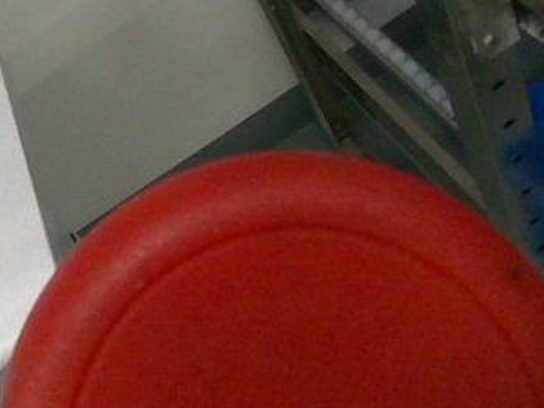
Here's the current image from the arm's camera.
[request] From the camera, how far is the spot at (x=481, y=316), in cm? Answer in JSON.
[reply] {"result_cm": 7.7}
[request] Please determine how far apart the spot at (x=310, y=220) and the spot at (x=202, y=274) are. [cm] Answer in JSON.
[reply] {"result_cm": 1.2}
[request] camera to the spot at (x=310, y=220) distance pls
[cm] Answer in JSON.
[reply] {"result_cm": 7.4}
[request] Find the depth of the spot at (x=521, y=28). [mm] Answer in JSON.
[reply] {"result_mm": 619}
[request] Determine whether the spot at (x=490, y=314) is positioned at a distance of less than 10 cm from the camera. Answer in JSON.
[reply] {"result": true}
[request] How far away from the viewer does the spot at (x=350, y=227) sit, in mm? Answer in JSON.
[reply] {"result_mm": 75}
